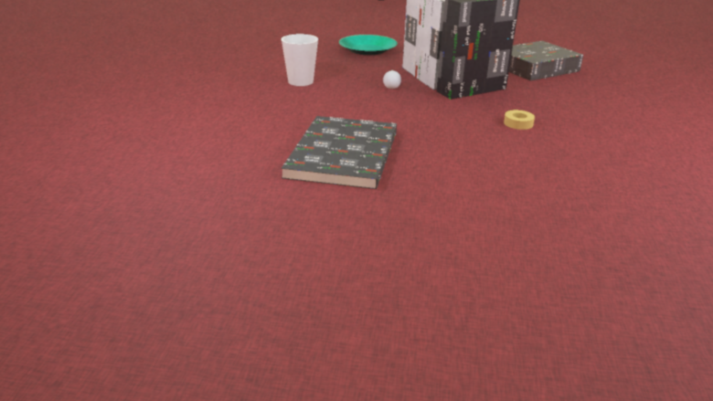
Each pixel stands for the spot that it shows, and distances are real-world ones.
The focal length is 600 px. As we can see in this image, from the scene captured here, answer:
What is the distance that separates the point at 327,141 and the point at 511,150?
1.176ft

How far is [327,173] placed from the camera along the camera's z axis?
1023 mm

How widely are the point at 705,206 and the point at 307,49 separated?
0.889 metres

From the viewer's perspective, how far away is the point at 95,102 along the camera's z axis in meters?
1.340

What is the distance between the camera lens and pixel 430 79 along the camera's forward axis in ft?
4.802

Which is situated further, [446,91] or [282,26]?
[282,26]

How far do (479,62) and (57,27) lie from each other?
1.372m

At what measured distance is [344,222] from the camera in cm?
92.5

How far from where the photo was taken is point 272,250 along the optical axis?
0.855m

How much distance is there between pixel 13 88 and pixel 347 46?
0.883m

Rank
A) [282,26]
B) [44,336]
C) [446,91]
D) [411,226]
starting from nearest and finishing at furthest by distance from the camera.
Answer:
[44,336]
[411,226]
[446,91]
[282,26]

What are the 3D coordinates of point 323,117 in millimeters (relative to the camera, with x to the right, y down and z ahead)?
(-70, -173, 1239)

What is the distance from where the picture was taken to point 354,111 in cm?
132.3

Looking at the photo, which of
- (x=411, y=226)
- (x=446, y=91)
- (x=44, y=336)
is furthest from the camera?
(x=446, y=91)

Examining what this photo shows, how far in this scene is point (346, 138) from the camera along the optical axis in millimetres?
1150

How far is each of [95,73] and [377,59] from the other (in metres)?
0.746

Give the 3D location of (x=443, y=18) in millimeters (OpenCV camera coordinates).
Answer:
(198, -413, 1355)

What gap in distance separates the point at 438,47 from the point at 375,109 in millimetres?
225

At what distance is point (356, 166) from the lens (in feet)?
3.434

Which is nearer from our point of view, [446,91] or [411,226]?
[411,226]

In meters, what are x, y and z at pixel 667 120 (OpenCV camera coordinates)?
(0.682, -0.176, 1.318)

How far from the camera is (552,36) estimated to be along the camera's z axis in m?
1.911
